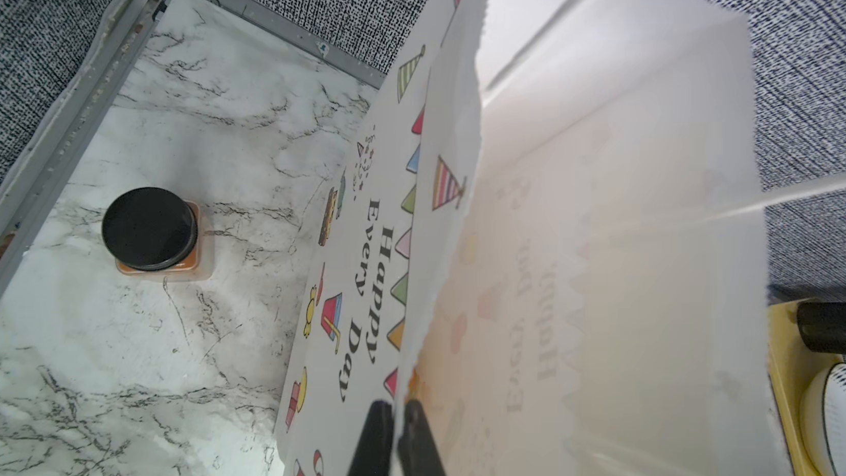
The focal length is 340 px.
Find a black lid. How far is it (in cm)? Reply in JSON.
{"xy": [148, 221], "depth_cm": 18.7}
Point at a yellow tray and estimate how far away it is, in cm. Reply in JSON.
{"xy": [785, 379], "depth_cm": 53.8}
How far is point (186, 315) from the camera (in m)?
0.27
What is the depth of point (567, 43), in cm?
10.6
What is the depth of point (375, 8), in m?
0.35
